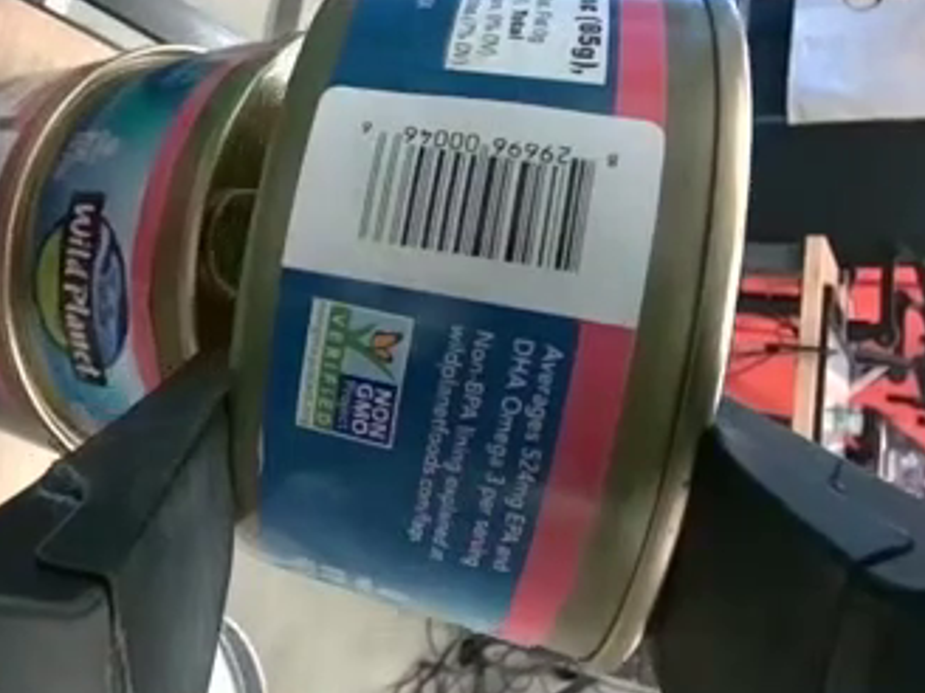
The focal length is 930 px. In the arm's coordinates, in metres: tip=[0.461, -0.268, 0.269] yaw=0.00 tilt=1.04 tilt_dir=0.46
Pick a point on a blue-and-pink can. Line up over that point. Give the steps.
Blue-and-pink can: pixel (494, 288)
Going straight down, the gripper lands at: (71, 361)
Gap right in the image ≈ -0.018 m (measured in the arm's xy plane; from this camera angle, the point appears right of the landing spot)
Gap up in the image ≈ 0.013 m
Image right, in the arm's axes = (cos(yaw), sin(yaw)) = (cos(0.00), sin(0.00)) = (1.000, 0.000)
Image up, in the arm's axes = (-sin(yaw), cos(yaw)) = (0.000, 1.000)
Move = gap right · image right + gap up · image up = -0.018 · (1.000, 0.000) + 0.013 · (0.000, 1.000) = (-0.018, 0.013) m
Target = tip + move = (0.461, -0.268) + (-0.018, 0.013) = (0.443, -0.255) m
Distance to move = √((-0.018)² + 0.013²) = 0.022 m
Lined up before moving (within 0.02 m)? 0.022 ≥ 0.02, so no
